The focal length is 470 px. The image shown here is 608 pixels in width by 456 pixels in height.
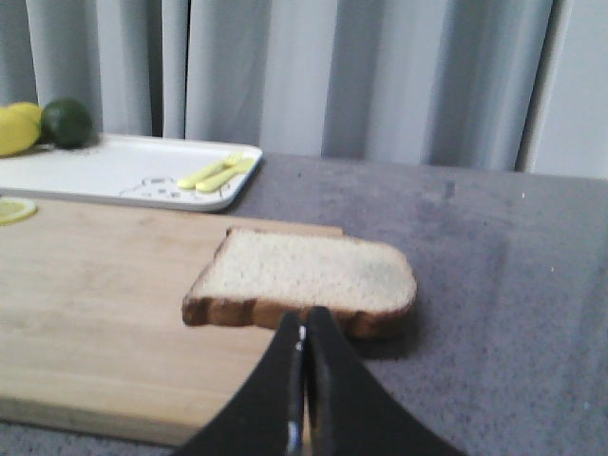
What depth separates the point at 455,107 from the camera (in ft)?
2.411

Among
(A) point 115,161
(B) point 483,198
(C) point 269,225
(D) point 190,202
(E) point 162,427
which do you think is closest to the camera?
(E) point 162,427

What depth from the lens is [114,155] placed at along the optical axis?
661mm

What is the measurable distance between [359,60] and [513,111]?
0.243 meters

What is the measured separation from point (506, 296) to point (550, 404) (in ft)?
0.373

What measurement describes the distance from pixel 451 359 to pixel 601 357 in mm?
96

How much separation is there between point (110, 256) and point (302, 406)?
0.993ft

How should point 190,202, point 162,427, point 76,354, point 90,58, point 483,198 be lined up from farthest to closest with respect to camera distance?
point 90,58 > point 483,198 > point 190,202 > point 76,354 > point 162,427

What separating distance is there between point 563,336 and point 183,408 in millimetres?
246

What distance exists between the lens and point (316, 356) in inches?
3.49

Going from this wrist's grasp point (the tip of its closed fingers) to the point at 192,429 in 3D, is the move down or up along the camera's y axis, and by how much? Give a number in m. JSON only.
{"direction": "down", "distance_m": 0.062}

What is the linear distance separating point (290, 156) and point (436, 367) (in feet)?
1.664

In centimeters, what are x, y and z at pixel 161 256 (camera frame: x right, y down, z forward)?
(-10.5, 2.9, 35.3)

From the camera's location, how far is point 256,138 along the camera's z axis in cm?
79.7

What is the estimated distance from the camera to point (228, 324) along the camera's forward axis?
0.898 feet

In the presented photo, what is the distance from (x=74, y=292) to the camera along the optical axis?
0.299 meters

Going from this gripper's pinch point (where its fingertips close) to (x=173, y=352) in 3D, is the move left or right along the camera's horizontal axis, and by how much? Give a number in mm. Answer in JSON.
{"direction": "left", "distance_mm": 71}

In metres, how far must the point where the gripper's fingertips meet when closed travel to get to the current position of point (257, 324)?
0.165

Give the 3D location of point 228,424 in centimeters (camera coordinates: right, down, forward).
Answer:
(-1.1, 3.0, 6.8)

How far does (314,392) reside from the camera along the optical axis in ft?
0.287

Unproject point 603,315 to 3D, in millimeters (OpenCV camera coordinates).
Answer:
(217, 71, 338)

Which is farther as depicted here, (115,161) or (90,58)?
(90,58)

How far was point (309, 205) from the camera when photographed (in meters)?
0.529

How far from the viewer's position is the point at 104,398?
21.7cm

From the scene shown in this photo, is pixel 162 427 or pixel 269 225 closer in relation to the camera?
pixel 162 427

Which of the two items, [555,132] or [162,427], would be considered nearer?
[162,427]

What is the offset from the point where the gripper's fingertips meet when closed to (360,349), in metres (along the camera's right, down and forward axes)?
(0.034, 0.049, 0.172)
